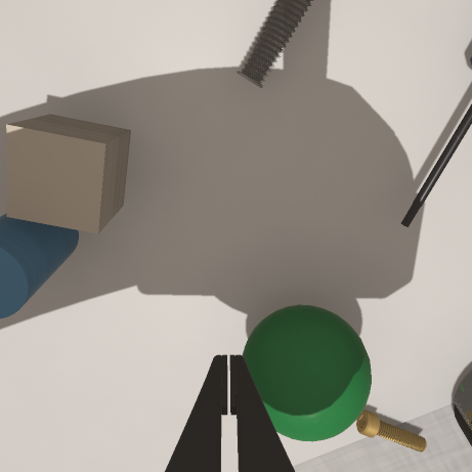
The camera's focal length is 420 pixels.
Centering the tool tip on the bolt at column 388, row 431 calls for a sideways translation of 3.4 inches right.
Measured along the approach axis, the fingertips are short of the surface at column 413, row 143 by 1.6 inches.
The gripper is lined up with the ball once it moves 1.2 inches right and 0.1 inches down.
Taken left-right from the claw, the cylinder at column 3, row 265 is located 3.1 inches left.
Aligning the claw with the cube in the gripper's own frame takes 2.3 inches left and 2.8 inches up.
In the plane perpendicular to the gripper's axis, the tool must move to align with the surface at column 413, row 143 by 3.1 inches right and 3.0 inches up.
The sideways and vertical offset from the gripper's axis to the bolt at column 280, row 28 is 0.7 inches right and 4.7 inches up.
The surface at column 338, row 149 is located 3.9 inches from the end effector's fingertips.
